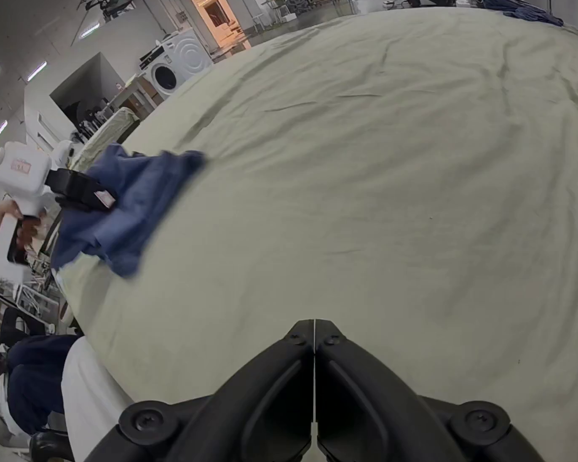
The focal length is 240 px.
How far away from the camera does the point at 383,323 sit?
0.121 metres

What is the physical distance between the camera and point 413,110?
7.92 inches

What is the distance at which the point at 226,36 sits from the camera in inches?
207.38

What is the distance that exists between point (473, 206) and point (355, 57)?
35.5 centimetres

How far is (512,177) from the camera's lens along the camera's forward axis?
0.121 metres

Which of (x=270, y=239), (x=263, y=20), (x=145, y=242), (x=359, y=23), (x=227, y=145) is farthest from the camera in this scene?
(x=263, y=20)

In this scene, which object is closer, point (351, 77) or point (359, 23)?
point (351, 77)

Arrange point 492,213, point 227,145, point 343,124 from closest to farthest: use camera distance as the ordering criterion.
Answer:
point 492,213, point 343,124, point 227,145

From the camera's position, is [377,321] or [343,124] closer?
[377,321]

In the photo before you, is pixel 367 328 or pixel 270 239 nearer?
pixel 367 328

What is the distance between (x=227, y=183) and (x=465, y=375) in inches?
10.38

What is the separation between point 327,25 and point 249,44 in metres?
5.013

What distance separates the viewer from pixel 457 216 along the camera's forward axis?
0.130 m

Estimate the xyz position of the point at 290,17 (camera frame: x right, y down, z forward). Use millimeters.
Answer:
(-128, -5207, 4315)

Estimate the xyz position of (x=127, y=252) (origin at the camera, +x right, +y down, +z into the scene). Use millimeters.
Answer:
(-215, 29, 272)

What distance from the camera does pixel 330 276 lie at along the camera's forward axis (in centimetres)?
15.0

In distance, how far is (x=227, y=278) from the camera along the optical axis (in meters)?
0.186

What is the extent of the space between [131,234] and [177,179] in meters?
0.097

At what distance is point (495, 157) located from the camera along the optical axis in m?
0.136

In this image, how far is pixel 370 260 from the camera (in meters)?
0.144

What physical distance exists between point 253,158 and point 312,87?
16.2 centimetres

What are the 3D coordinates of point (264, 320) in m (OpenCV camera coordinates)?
(-0.017, 0.060, 0.154)

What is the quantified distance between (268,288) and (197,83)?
95.1cm
